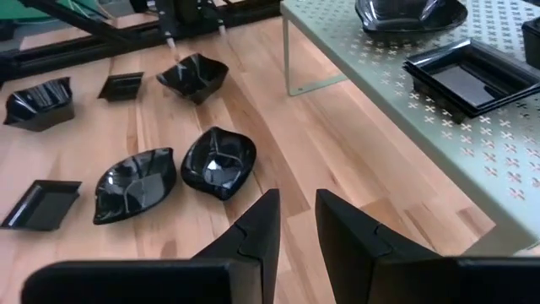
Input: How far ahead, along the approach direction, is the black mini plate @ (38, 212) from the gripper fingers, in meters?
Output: 0.164 m.
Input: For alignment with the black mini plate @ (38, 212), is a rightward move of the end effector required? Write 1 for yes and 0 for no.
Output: 0
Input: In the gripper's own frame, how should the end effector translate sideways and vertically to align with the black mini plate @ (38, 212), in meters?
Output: Left 0.276 m and down 0.114 m.
